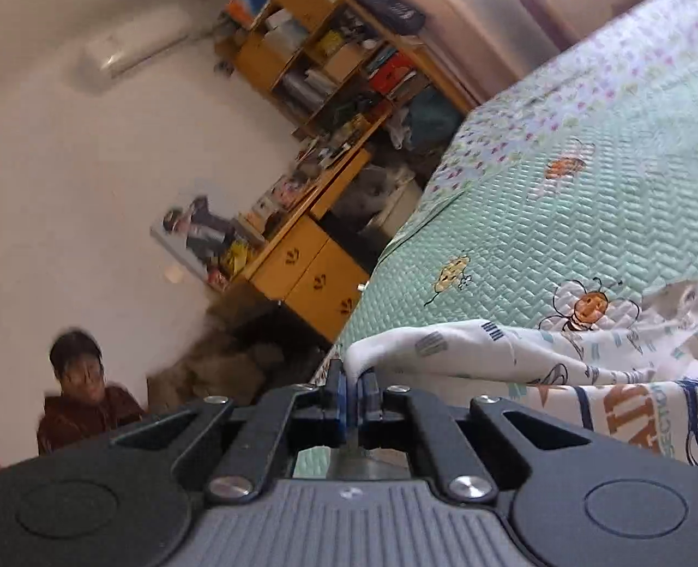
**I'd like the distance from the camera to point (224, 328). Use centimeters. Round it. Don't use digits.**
One hundred seventy-five centimetres.

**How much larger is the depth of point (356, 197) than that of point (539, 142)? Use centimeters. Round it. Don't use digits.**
One hundred forty-seven centimetres.

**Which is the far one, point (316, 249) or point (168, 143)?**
Point (168, 143).

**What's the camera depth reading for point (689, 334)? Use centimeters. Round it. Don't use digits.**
Twenty-nine centimetres.

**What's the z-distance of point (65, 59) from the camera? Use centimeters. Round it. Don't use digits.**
One hundred seventy-nine centimetres.

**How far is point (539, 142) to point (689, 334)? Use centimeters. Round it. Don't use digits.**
Seventy-five centimetres.

